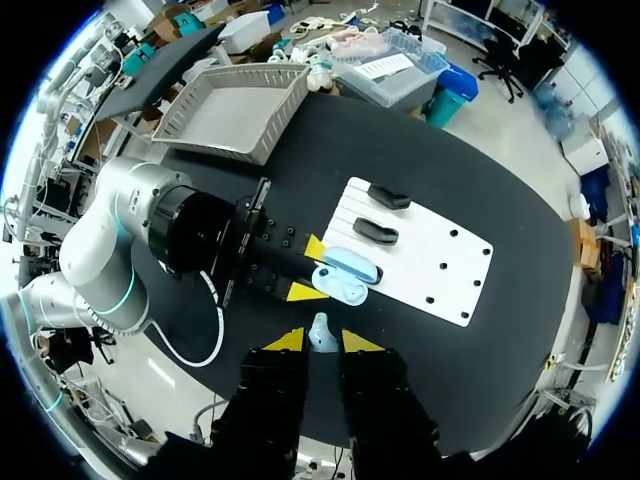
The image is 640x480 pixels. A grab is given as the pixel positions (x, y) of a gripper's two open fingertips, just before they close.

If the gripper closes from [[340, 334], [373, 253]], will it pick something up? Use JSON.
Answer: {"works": false, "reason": "off_balance"}

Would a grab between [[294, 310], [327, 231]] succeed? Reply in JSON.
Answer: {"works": true}

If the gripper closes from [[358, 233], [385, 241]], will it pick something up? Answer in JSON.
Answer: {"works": false, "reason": "too_narrow"}

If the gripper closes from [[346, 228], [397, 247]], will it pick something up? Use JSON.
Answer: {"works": true}

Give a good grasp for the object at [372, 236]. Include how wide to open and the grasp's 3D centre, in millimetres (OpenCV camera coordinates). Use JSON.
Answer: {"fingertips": [[348, 222], [399, 242]], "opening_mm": 87, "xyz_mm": [77, -29, 320]}

